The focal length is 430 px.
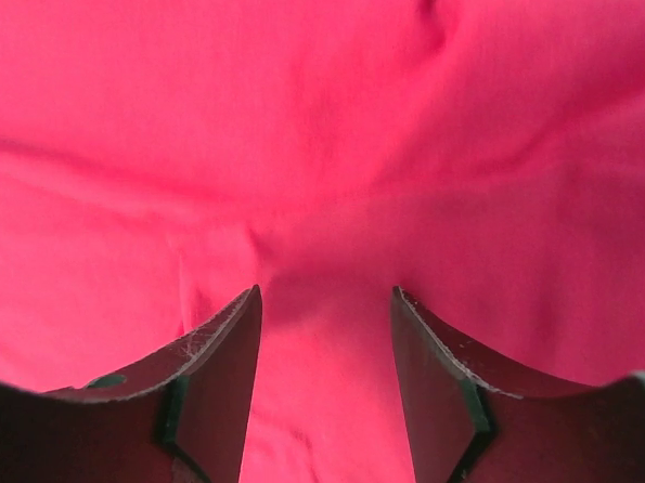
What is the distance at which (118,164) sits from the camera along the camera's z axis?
6.98 inches

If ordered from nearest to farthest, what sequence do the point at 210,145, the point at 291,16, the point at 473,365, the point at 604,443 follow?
the point at 604,443
the point at 473,365
the point at 291,16
the point at 210,145

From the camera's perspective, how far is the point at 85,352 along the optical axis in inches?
8.23

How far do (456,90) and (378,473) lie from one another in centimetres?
15.1

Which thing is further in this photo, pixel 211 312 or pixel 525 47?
pixel 211 312

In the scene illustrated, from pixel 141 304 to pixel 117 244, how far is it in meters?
0.029

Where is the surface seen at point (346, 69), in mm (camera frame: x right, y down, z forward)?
(8, -57, 141)

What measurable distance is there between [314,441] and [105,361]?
0.109 m

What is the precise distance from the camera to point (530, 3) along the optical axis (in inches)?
4.56

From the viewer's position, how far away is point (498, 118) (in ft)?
0.412

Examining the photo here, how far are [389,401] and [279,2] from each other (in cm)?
15.3

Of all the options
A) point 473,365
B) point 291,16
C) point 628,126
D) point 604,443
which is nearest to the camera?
point 604,443

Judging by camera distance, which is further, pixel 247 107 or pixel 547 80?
pixel 247 107

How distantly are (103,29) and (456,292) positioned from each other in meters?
0.171

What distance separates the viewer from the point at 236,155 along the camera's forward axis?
164mm

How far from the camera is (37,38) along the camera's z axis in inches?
7.11

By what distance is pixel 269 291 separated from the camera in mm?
168

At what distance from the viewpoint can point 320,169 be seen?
15.1 centimetres

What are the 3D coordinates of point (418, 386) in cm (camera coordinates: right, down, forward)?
(2.4, 3.5, 10.3)

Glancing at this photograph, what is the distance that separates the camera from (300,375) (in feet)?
0.575

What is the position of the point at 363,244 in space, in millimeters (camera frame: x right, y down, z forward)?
(15, 1, 150)

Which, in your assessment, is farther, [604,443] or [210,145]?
[210,145]

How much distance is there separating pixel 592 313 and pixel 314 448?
0.121 m
